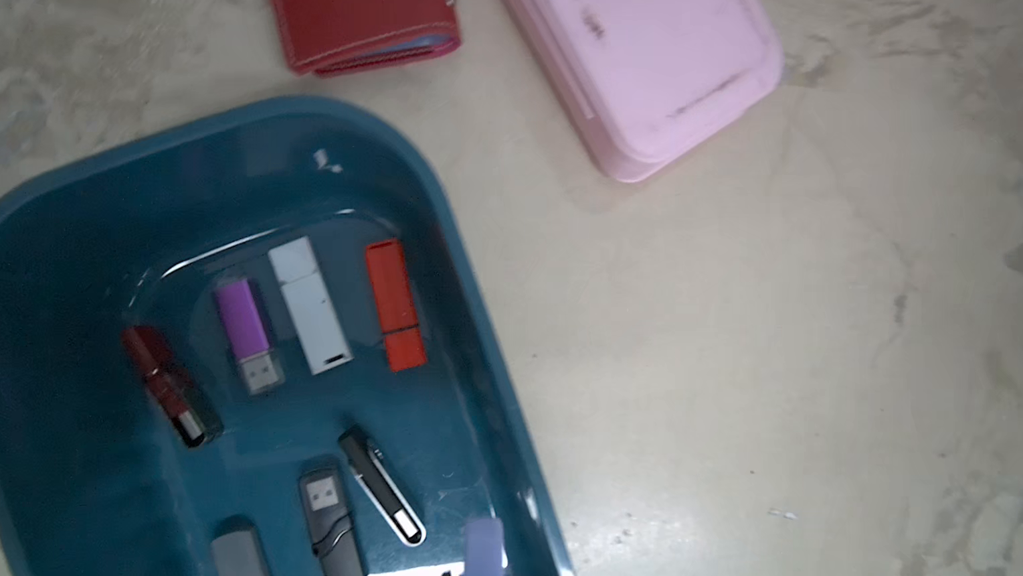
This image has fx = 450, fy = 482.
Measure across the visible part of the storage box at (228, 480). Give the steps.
Physical size ≈ 16.7 cm
Edges: (5, 556), (512, 386)
Size in pixels = sqrt((512 - 5)^2 + (556 - 386)^2) = 535 px
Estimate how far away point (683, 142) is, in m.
0.193
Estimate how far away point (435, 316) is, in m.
0.210
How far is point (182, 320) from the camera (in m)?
0.203
